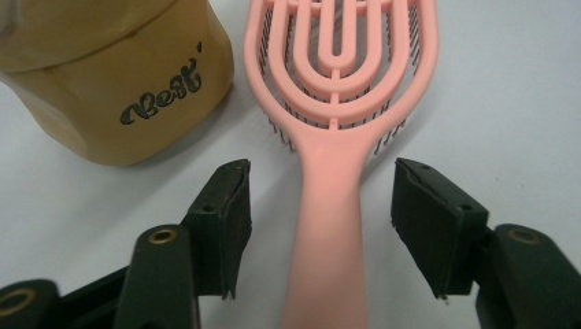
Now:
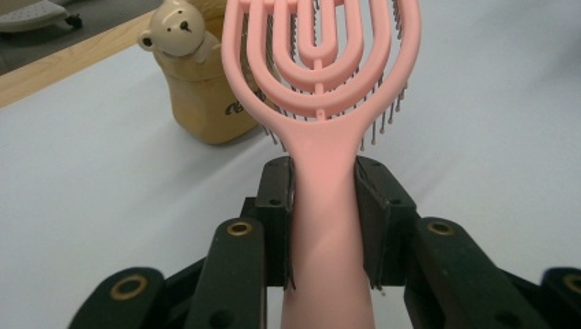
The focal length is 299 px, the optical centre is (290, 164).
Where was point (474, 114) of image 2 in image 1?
[550, 94]
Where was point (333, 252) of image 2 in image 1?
moved
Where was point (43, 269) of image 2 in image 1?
out of view
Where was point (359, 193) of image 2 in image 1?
on the gripper
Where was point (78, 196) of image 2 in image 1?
out of view
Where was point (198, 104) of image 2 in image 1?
[56, 113]
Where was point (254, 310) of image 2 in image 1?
on the gripper
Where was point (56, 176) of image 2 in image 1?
out of view
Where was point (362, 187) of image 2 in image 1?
on the gripper
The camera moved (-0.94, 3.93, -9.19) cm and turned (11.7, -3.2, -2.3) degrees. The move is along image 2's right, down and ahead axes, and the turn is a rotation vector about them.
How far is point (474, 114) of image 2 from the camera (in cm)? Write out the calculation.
In image 1: (550, 94)
Lens distortion: small
With the camera's turn undone = (550, 94) rotated by (-11.7, 3.2, 2.3) degrees = (576, 165)
Parallax in x = 576 − 474 = 102 px
Pixels from centre = 576 − 290 = 286 px
Depth = (focal length × move right − pixels from centre × move ahead) / parallax = (299 × (-0.94) − 286 × (-9.19)) / 102 = (-281.06 − (-2628.34)) / 102 = 2347.28 / 102 = 23.0 cm
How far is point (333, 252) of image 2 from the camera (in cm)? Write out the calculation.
In image 1: it moved, so can't triangulate
Depth by eye ≈ 7.9 cm
